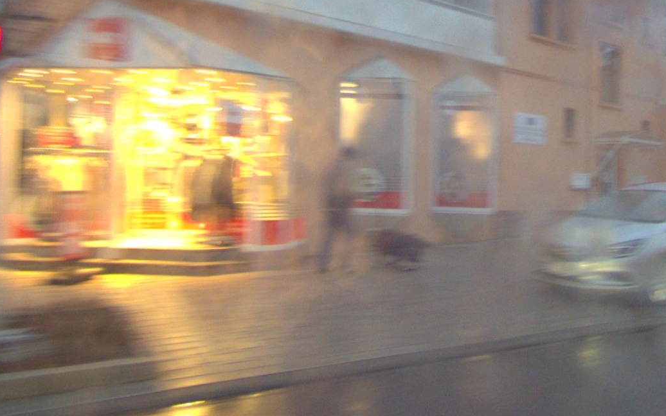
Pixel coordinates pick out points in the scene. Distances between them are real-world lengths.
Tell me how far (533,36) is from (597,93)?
621 cm

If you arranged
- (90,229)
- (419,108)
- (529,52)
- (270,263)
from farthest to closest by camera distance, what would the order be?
(529,52) → (419,108) → (90,229) → (270,263)

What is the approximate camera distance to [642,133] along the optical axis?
56.3 ft

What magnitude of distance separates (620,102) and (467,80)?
707 cm

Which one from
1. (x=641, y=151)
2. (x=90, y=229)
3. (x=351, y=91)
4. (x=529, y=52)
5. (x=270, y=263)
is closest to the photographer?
(x=270, y=263)

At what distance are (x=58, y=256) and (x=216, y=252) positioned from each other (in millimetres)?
2086

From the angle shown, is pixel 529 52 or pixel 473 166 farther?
pixel 529 52

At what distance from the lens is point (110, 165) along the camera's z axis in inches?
372

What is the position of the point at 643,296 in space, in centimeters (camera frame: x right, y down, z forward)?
(380, 104, 751)

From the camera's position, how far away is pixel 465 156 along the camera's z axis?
12914mm

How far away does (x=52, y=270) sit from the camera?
866 cm

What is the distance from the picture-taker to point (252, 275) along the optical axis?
9.53 meters

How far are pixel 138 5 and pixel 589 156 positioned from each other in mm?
12106

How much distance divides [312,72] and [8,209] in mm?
5289

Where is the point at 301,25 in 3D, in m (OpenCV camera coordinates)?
(-0.54, -3.10, 11.07)

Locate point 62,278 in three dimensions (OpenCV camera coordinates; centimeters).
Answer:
(-347, 86, 859)

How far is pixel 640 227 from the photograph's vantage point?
745 cm

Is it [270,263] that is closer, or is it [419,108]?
[270,263]

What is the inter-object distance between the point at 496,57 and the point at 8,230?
395 inches

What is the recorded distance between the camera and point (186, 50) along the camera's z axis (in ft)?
29.9

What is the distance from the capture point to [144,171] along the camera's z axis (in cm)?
1197

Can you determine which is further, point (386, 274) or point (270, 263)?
point (270, 263)

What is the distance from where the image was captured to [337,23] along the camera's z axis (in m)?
11.2
